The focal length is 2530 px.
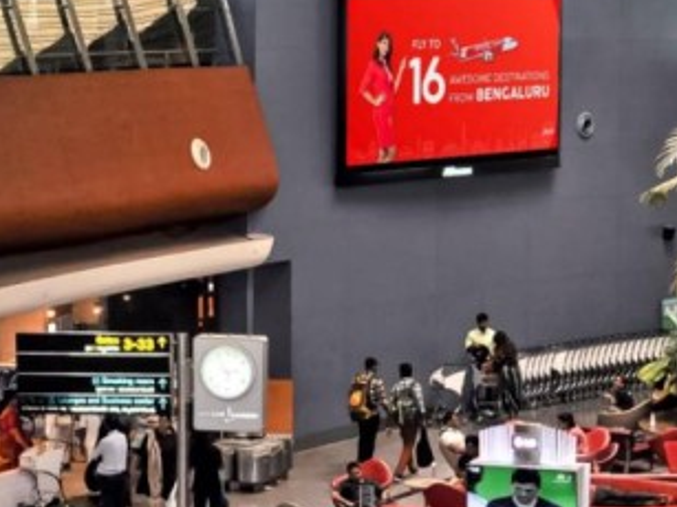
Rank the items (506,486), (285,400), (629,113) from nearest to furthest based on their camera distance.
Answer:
(506,486), (285,400), (629,113)

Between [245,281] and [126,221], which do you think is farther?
[245,281]

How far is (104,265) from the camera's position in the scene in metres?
25.1

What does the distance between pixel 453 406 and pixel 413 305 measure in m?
1.44

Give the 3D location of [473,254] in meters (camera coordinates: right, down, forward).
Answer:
(1.77, 0.01, 33.32)

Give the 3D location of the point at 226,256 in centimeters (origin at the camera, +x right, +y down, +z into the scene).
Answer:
(-124, 4, 2812)

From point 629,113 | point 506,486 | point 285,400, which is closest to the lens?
point 506,486

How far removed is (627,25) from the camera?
35330mm

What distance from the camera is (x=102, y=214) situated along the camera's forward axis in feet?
79.5

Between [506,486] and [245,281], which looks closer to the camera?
[506,486]

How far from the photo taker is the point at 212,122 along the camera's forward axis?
27063 mm

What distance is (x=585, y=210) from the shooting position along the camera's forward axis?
3508 centimetres

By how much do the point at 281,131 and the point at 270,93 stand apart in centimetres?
56

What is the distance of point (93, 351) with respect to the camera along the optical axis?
20446mm

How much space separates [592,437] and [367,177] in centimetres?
530

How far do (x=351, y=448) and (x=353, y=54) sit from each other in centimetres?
476

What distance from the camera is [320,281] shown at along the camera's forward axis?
3089 centimetres

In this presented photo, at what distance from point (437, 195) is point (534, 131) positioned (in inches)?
78.9

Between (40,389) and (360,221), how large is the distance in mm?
11328

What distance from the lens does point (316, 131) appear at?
100ft

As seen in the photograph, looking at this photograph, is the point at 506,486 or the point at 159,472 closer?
the point at 506,486

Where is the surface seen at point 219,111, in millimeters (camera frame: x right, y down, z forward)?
(-1272, -1521, 27252)

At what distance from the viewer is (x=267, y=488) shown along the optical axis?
1105 inches
